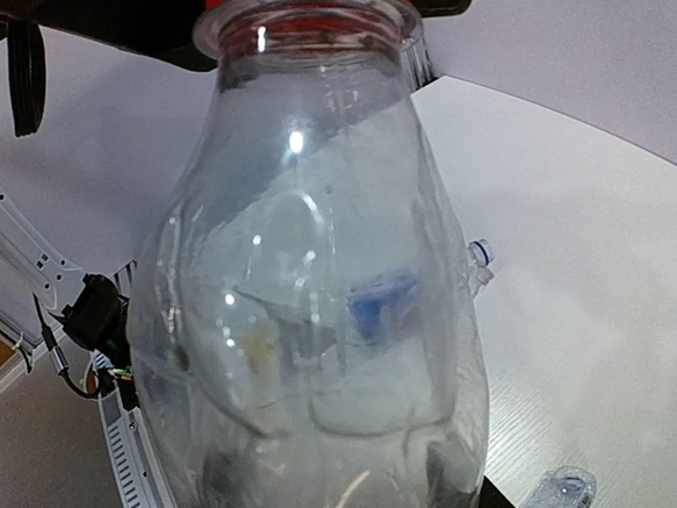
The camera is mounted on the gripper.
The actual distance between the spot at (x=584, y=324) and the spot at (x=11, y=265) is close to 0.616 m.
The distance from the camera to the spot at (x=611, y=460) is 0.263 m.
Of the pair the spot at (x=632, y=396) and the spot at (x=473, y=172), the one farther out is the spot at (x=473, y=172).
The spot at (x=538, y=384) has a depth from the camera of 0.338 m.
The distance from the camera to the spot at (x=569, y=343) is 0.350 m.
